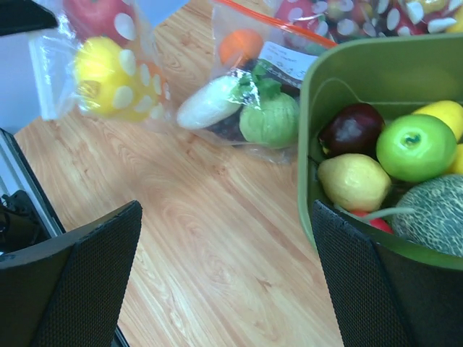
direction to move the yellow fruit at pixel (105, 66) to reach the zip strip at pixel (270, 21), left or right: right
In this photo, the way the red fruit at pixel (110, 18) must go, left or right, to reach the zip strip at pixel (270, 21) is right.
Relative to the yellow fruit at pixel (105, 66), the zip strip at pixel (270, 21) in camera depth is farther.
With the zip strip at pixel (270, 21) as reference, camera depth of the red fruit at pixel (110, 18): closer.
